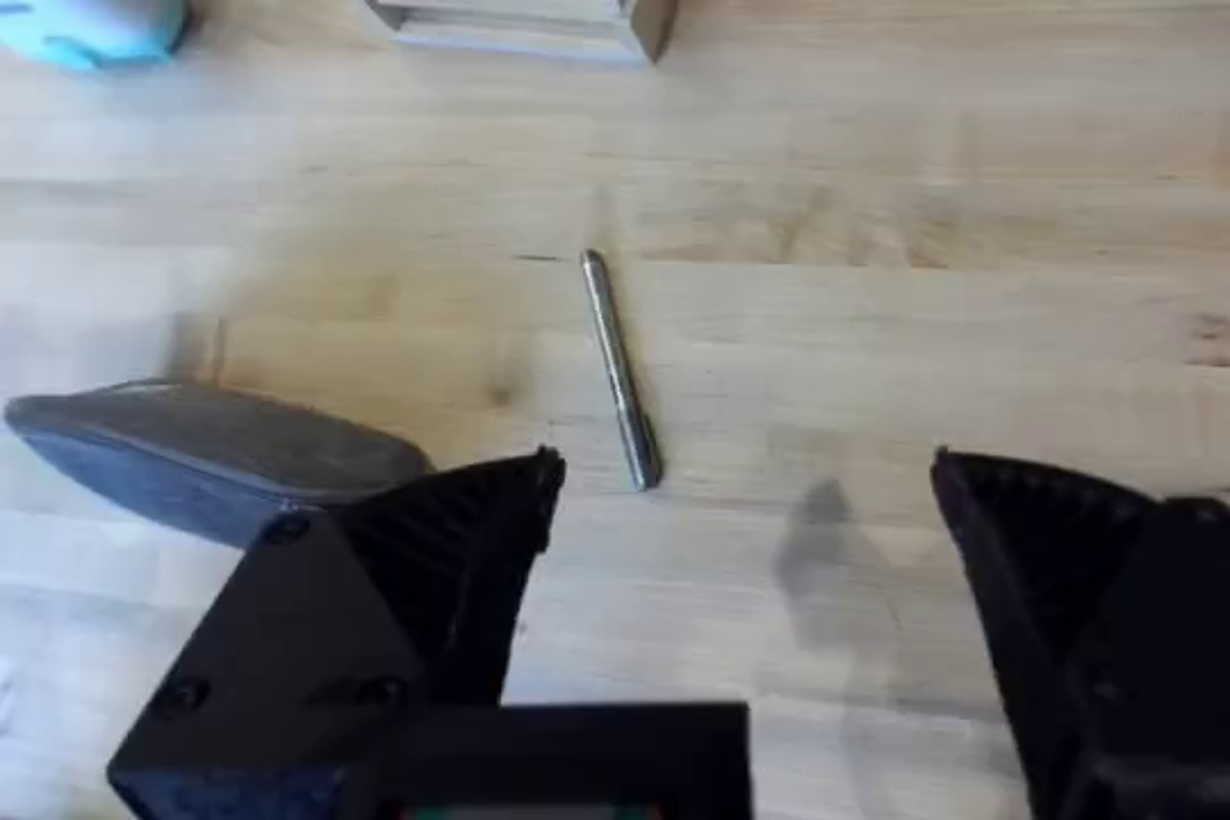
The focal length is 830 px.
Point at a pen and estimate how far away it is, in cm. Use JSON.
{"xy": [620, 372], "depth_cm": 46.7}
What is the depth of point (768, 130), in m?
0.478
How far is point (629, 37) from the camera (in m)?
0.482
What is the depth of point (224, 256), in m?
0.547
